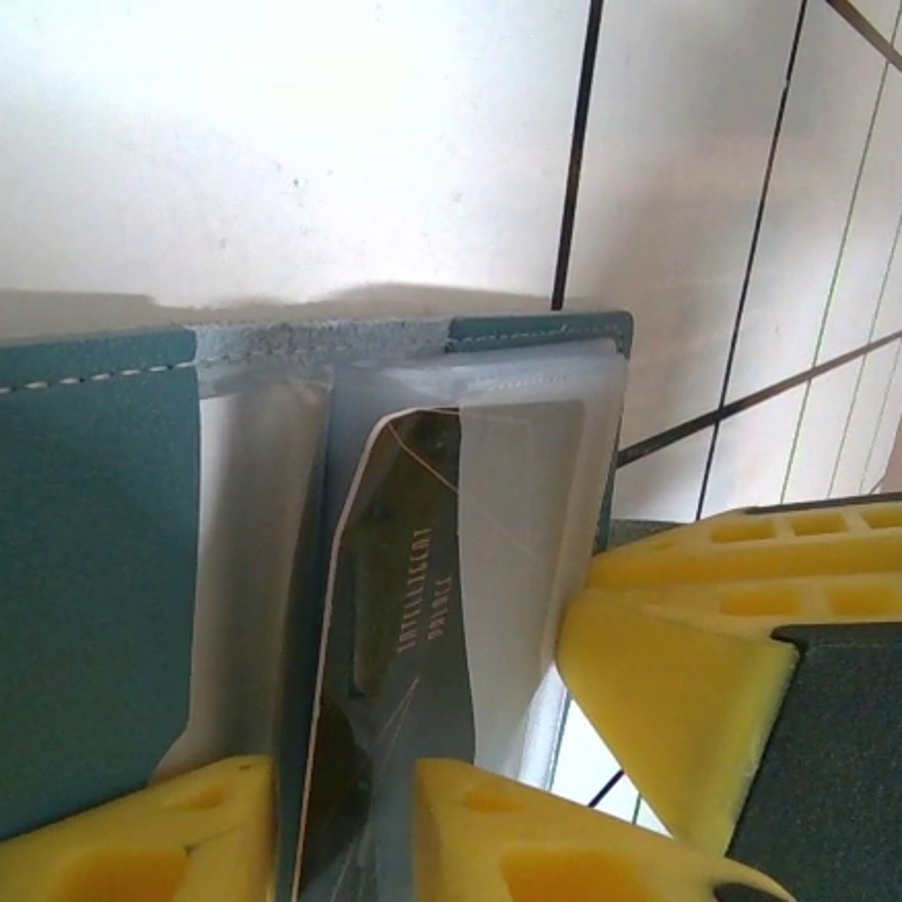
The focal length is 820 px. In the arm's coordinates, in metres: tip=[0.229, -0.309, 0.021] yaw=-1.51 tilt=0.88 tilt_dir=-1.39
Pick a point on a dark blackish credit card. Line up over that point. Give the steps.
Dark blackish credit card: pixel (398, 598)
Where the gripper would land: (343, 795)
Error right in the image ≈ 0.008 m
Error up in the image ≈ 0.023 m
Image right, in the arm's axes = (cos(yaw), sin(yaw)) = (cos(-1.51), sin(-1.51)) = (0.061, -0.998)
Image up, in the arm's axes = (-sin(yaw), cos(yaw)) = (0.998, 0.061)
Move = error right · image right + error up · image up = 0.008 · (0.061, -0.998) + 0.023 · (0.998, 0.061) = (0.023, -0.007) m
Goal = tip + move = (0.229, -0.309) + (0.023, -0.007) = (0.252, -0.316) m
Distance to move = √(0.023² + (-0.007)²) = 0.024 m
Lined up before the move (within 0.02 m)? 0.024 ≥ 0.02, so no
